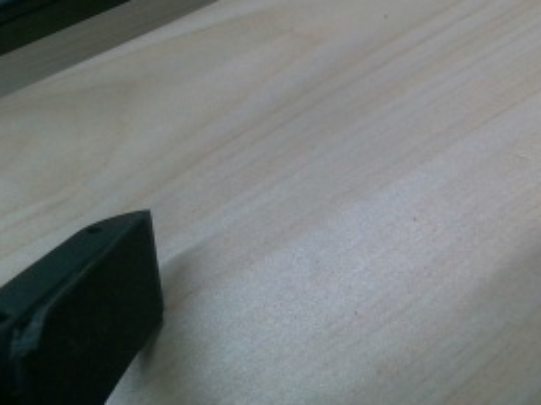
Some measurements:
Question: From the camera's point of view, how much farther is point 301,126 than point 97,264?
Answer: 6.2 centimeters

Question: Kindly provide the distance between point 314,255 and point 97,264.
Answer: 5.8 centimeters

Question: From the camera, how far is point 88,120?
Answer: 14.5 centimeters

Question: Is the distance from the camera to point 38,59 smaller than the distance from the camera to point 314,255? (Y/N)
Answer: N

Question: Measure how far point 489,140 and point 38,59 are from each other.
Answer: 14.8 centimeters

Question: depth of point 489,140
Answer: 12.5 centimeters

Question: How much distance separates the camera from point 195,353?
Answer: 10.9 centimeters

